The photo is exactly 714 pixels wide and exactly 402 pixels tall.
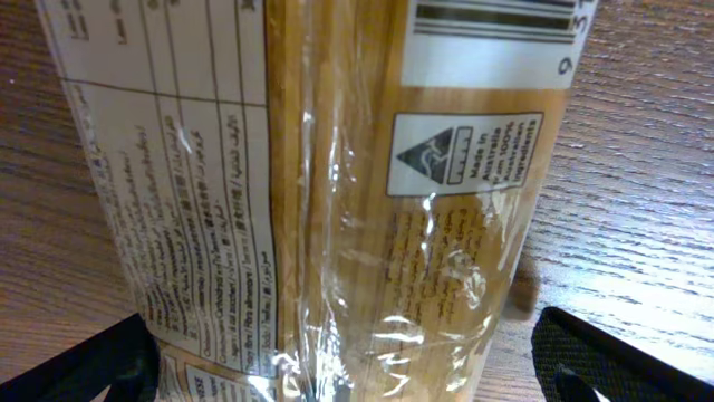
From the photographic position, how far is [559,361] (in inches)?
3.23

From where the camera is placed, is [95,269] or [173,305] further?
[95,269]

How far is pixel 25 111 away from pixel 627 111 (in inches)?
5.51

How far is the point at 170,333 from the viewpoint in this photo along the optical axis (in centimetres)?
7.6

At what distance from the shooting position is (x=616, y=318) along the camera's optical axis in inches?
3.98

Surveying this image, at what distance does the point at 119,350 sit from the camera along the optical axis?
0.073 meters

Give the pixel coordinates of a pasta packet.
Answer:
[334,201]

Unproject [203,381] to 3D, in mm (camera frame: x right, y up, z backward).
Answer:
(-33, -38, -77)

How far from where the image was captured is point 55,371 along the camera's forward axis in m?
0.063

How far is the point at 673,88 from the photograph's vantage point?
7.5 centimetres

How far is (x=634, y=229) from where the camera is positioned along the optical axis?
0.292ft

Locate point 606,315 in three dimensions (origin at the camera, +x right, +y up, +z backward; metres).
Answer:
(0.069, -0.032, -0.101)

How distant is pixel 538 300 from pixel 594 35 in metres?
0.067

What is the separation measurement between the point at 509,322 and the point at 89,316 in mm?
131

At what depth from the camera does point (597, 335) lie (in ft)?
0.250

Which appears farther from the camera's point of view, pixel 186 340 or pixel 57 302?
pixel 57 302

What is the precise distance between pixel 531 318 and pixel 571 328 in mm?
24
